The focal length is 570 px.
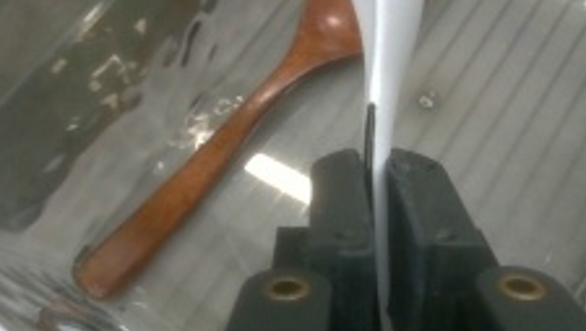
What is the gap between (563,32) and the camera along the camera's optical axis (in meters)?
0.215

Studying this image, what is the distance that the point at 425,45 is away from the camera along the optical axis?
0.220 meters

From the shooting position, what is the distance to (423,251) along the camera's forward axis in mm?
74

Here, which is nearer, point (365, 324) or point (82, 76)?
point (365, 324)

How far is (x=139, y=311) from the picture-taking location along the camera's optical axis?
200mm

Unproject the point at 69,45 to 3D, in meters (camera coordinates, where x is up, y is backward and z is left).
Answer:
(0.035, -0.167, 0.065)

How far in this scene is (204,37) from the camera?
0.731ft

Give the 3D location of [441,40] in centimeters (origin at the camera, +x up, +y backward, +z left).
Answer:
(4.9, -22.0, -5.9)

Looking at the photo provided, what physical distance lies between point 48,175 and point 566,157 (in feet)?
0.577

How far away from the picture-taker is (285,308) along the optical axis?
0.217ft

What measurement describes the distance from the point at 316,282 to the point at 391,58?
0.038 m

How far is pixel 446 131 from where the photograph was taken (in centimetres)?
20.8

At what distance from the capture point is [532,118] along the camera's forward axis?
205 millimetres

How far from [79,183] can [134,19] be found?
0.067m

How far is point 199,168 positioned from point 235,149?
1.5 cm

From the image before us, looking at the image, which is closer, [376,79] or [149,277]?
[376,79]

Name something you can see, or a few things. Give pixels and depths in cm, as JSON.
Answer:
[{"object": "brown wooden spoon", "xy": [227, 142], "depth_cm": 20.9}, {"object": "bin floor", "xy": [582, 79], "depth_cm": 20.8}]

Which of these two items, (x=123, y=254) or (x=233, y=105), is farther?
(x=233, y=105)
